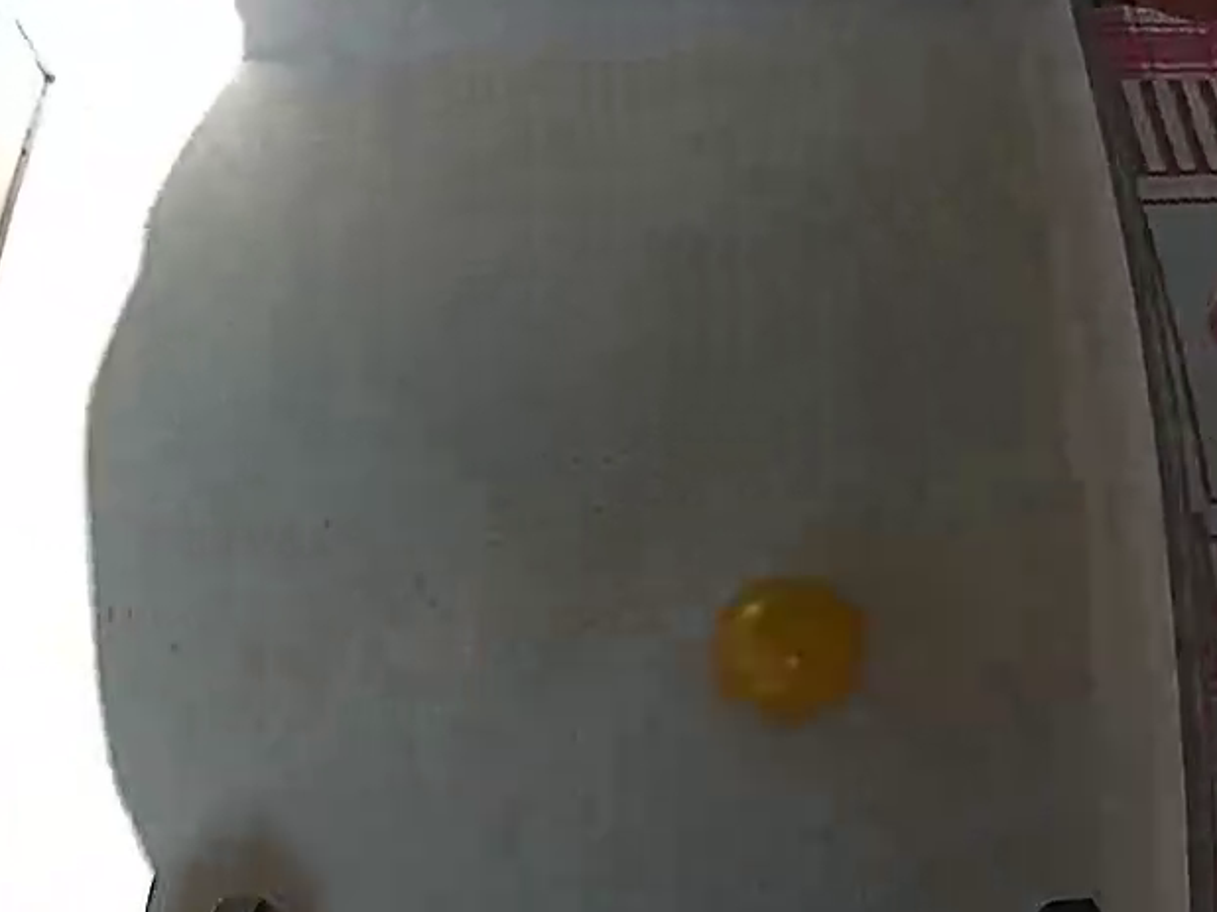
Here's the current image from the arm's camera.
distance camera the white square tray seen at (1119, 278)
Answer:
18 centimetres
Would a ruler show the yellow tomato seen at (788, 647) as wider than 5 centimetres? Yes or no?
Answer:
No
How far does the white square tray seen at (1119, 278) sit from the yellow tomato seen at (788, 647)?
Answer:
8 centimetres
